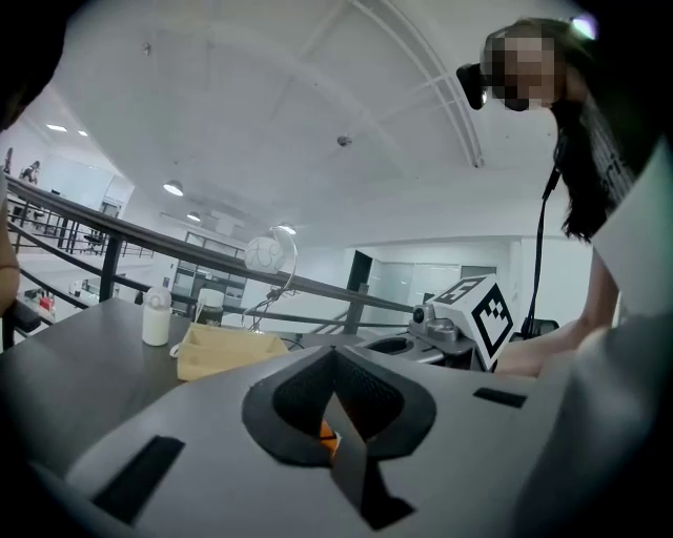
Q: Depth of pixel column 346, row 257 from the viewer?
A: 458.6 centimetres.
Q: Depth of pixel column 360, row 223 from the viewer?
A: 380.4 centimetres.
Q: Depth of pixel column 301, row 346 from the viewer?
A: 56.1 centimetres.
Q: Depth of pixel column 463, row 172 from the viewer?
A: 217.0 centimetres.
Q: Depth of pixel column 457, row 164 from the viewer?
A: 212.6 centimetres.
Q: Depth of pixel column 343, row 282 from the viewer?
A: 437.2 centimetres.
